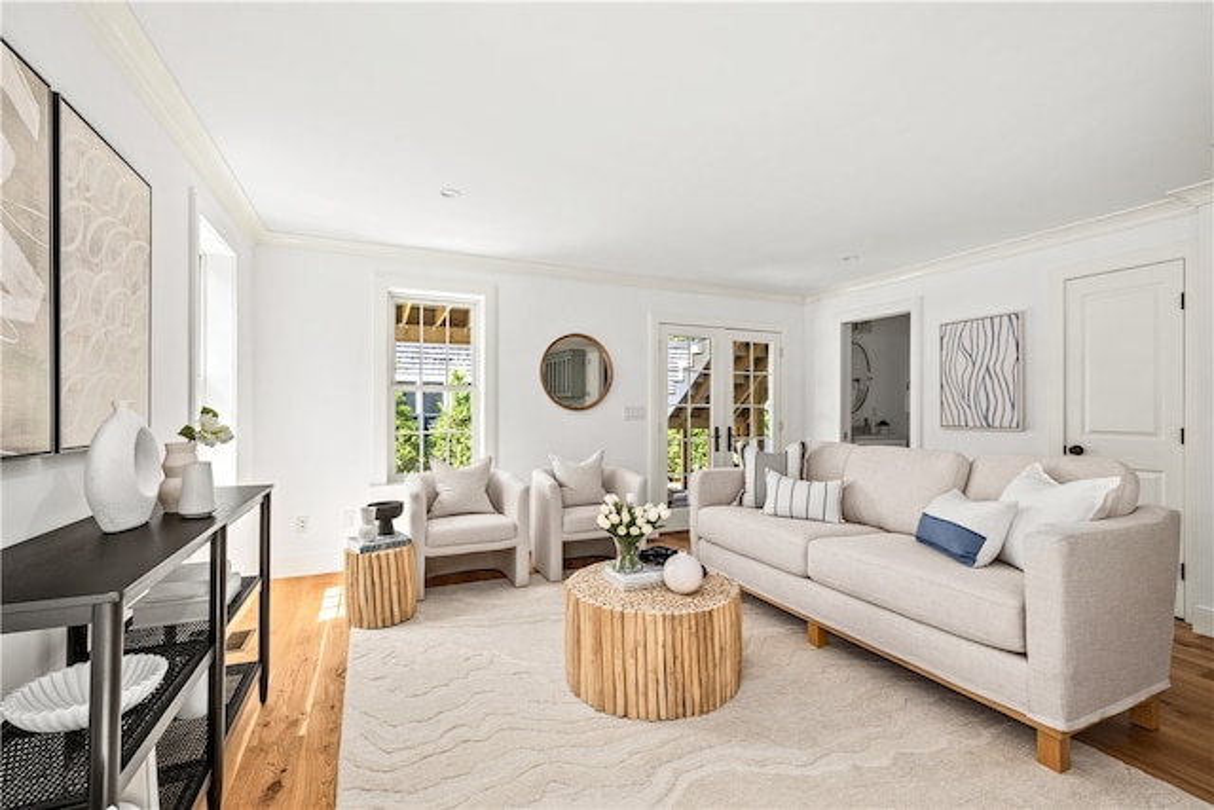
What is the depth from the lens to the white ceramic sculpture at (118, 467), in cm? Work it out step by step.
Opposite edges: (122, 401), (122, 532)
Real size across the line of sight ≈ 32.9 cm
Size in the image = 532 - 401 = 131 px
Focal length ≈ 590 px
Depth = focal length * real size / size in the image = 590 * 32.9 / 131 = 148.2 cm
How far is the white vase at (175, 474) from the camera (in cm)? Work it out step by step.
Opposite edges: (182, 440), (172, 513)
Real size across the line of sight ≈ 23.4 cm
Size in the image = sqrt((182 - 172)^2 + (513 - 440)^2) = 74 px
Depth = focal length * real size / size in the image = 590 * 23.4 / 74 = 186.6 cm
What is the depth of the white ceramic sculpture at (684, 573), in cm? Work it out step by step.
Opposite edges: (683, 551), (683, 595)
Real size across the line of sight ≈ 18.0 cm
Size in the image = 595 - 551 = 44 px
Depth = focal length * real size / size in the image = 590 * 18.0 / 44 = 241.4 cm
